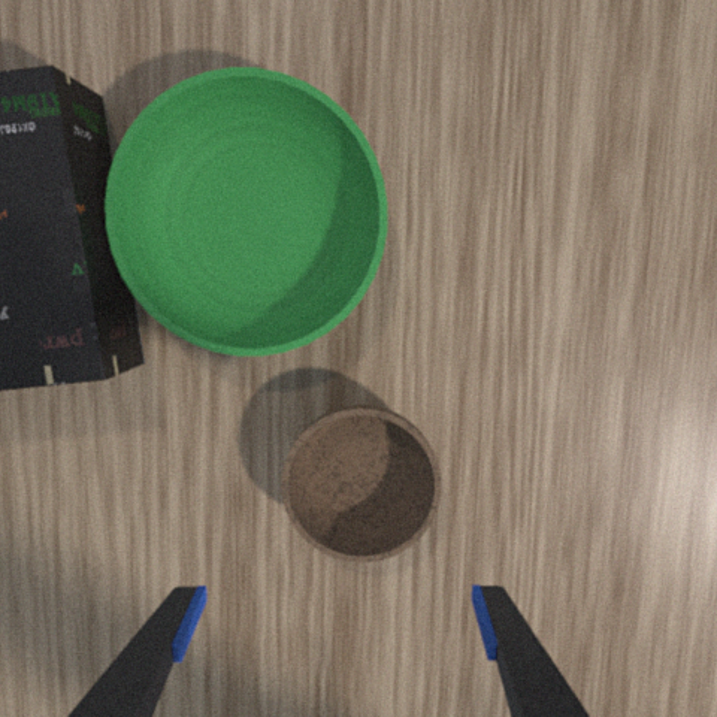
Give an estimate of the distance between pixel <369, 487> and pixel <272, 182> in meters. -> 0.134
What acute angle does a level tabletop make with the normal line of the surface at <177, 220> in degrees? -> 67
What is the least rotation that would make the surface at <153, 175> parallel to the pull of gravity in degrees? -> 42
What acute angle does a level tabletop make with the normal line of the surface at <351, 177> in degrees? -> 44
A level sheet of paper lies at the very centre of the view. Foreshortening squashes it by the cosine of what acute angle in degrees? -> 9
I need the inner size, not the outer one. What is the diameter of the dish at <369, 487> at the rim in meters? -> 0.058
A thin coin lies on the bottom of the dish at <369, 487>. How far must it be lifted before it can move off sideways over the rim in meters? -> 0.022
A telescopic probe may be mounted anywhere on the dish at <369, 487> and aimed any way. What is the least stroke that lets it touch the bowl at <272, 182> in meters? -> 0.029
